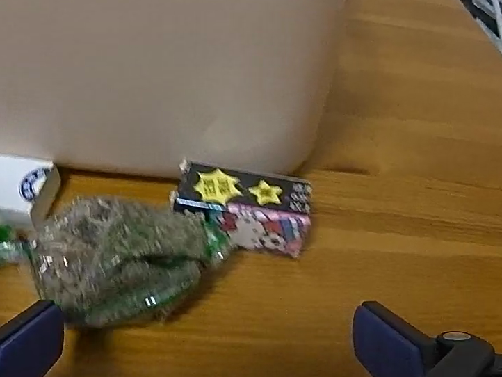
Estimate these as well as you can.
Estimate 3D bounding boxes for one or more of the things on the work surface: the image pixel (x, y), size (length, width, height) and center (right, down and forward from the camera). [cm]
- black pink patterned box: [257, 211], [5.1, 2.2, 2.4], [-0.4, 1.1, 20.5] cm

